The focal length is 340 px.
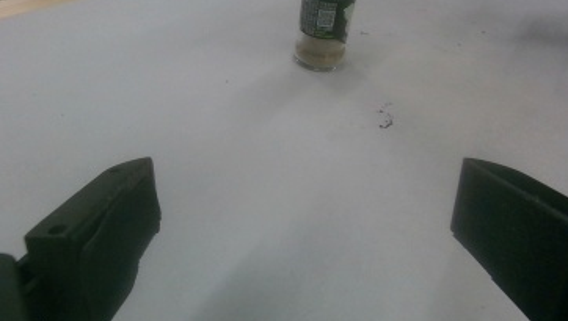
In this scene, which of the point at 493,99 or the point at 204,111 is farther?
the point at 493,99

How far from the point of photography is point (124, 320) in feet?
0.422

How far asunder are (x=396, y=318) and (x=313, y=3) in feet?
0.632

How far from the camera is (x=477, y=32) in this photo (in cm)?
33.7

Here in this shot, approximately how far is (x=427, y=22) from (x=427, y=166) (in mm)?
210

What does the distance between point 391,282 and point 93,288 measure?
124 millimetres

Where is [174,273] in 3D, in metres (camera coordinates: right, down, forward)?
(-0.046, 0.048, 0.144)

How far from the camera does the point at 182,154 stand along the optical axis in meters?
0.191

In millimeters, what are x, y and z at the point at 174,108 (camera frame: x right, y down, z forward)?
(-71, -34, 217)

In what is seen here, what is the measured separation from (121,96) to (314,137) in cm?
13.0

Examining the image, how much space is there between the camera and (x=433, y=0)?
1.273 ft

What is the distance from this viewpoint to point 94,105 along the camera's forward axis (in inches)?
8.34

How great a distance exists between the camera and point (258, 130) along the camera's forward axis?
0.210 m

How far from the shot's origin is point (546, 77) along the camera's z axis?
287 mm

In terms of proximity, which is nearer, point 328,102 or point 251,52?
point 328,102

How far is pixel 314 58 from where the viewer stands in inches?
10.01

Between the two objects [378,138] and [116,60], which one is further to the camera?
[116,60]
